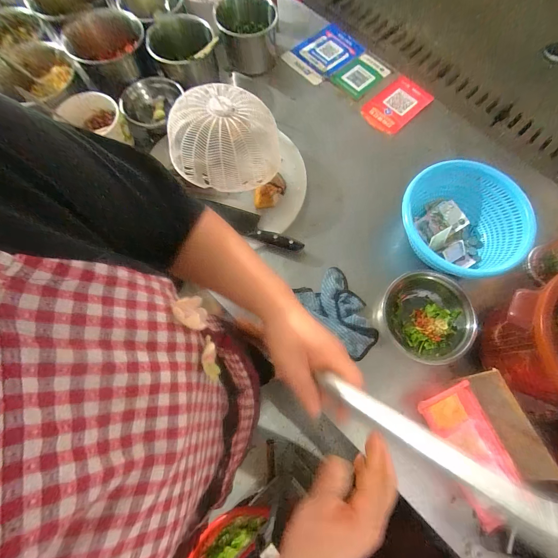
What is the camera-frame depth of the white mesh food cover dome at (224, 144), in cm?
62.1
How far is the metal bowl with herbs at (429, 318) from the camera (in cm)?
57.9
